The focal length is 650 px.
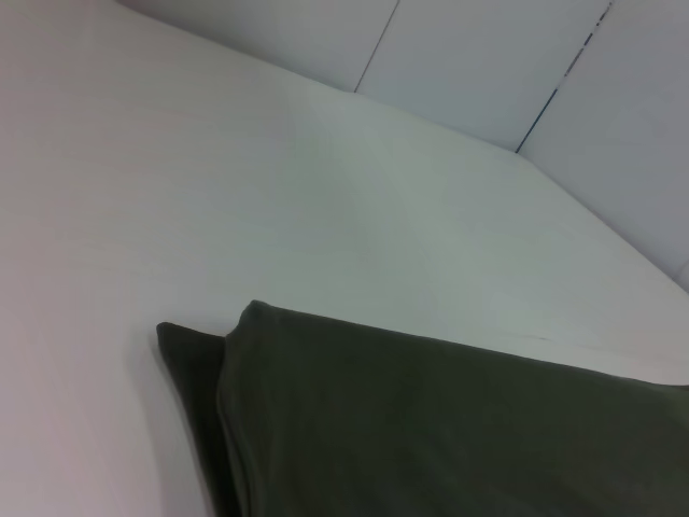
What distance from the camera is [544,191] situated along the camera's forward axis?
1058 mm

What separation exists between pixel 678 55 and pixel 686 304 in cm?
39.6

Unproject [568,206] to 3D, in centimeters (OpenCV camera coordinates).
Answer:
(37.0, -9.0, 105.3)

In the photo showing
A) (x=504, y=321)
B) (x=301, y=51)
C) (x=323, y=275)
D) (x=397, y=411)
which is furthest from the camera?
(x=301, y=51)

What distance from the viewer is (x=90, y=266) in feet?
1.167

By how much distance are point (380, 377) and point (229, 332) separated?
0.086 metres

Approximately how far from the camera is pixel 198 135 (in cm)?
58.3

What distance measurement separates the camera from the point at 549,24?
1.084m

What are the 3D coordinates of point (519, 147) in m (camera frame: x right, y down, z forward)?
(0.339, -0.215, 1.225)

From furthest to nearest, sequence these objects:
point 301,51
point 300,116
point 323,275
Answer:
point 301,51, point 300,116, point 323,275

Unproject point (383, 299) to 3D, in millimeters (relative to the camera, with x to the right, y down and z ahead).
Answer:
(34, 27, 481)

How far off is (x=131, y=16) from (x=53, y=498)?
0.693 m

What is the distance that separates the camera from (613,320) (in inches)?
26.96

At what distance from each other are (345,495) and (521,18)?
96.0cm

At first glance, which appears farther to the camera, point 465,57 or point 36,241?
point 465,57

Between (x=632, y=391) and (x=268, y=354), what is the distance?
0.363 metres

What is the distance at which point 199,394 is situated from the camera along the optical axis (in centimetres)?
30.4

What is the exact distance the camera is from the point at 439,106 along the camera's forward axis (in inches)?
43.03

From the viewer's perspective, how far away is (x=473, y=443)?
37.5 centimetres

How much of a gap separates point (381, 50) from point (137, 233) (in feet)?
2.254

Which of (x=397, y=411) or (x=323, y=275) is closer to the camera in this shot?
(x=397, y=411)

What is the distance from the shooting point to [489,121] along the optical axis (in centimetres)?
115.8

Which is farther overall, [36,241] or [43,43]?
[43,43]
